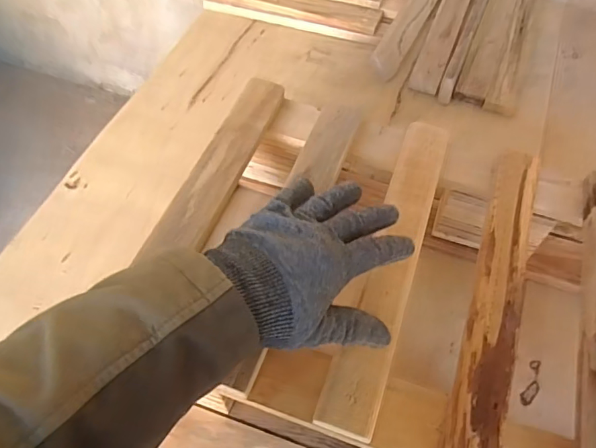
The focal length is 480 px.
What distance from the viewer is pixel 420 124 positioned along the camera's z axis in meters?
0.544

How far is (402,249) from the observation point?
0.385 meters

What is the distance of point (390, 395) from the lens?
0.398m

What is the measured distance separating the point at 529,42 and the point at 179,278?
804 mm

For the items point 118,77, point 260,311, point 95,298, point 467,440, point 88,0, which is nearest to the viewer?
point 95,298

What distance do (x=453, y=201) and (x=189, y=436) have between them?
37.9 cm

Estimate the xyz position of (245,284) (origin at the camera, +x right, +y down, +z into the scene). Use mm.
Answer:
(-35, 40, 316)

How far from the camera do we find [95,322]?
26.9 centimetres

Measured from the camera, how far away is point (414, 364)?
20.77 inches

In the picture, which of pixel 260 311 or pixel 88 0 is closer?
pixel 260 311

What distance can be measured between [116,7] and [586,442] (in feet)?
4.716

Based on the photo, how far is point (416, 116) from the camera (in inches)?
29.24

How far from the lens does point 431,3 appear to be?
0.883m

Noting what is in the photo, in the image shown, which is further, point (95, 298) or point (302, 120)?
point (302, 120)

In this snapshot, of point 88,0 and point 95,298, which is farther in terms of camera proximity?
point 88,0

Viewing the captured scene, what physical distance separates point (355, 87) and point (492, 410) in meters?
0.551

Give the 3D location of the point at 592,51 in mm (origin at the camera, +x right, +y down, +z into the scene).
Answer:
(527, -308, 848)

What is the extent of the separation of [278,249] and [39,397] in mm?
164

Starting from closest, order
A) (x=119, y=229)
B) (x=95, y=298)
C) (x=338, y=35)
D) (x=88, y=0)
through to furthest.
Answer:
(x=95, y=298), (x=119, y=229), (x=338, y=35), (x=88, y=0)

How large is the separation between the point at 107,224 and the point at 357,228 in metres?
0.373

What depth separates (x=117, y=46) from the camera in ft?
4.776

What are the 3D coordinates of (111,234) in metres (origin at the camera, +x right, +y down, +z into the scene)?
(-0.236, 0.013, 0.608)

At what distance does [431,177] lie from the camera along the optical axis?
504 mm
